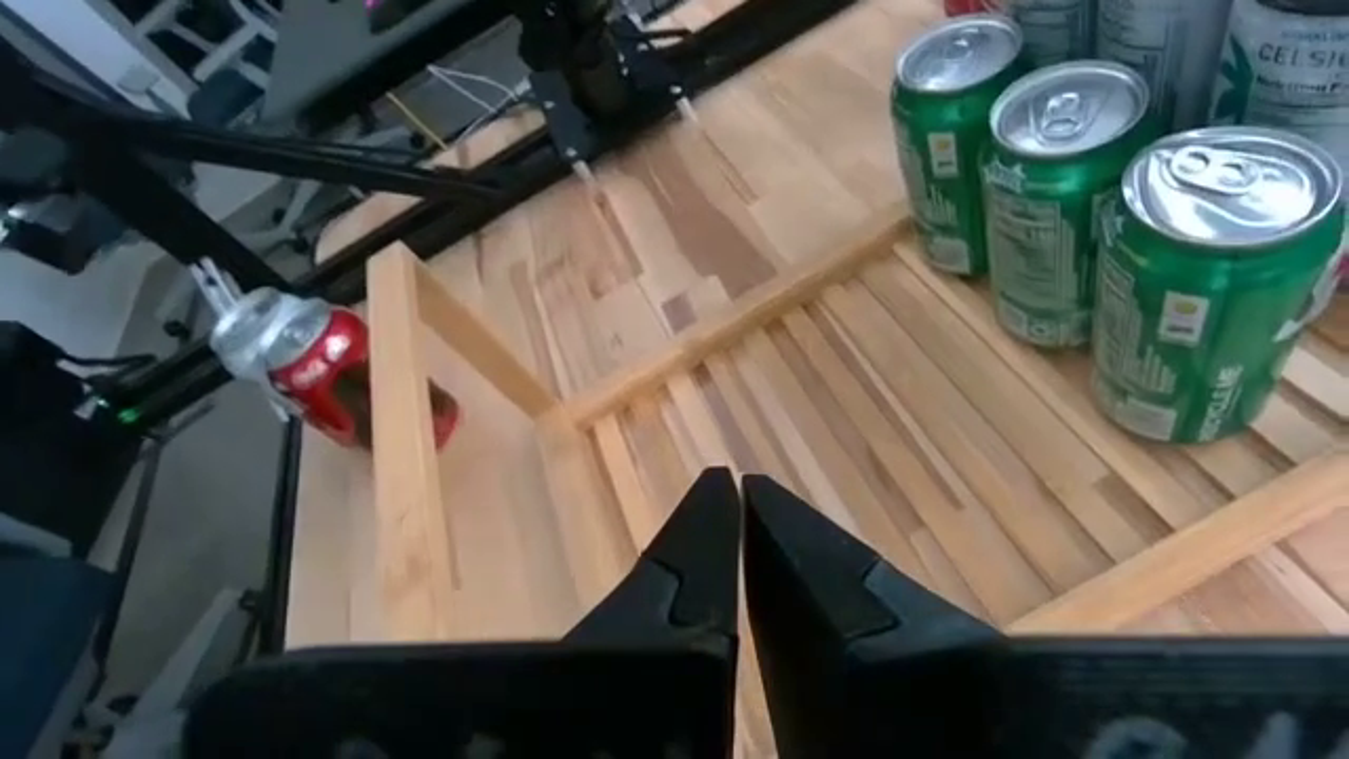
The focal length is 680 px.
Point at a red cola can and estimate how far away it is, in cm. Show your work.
Pixel: (287, 340)
Endpoints: (282, 401), (341, 309)
Apparent size = sqrt((341 - 282)^2 + (401 - 309)^2) = 109 px
Actual size: about 6.6 cm
Distance from the camera = focal length * actual size / apparent size = 680 * 6.6 / 109 = 41.2 cm
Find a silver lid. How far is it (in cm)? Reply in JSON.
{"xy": [1229, 186], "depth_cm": 21.3}
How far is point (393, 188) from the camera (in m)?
0.587
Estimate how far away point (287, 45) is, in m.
1.049
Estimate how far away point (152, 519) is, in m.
2.081
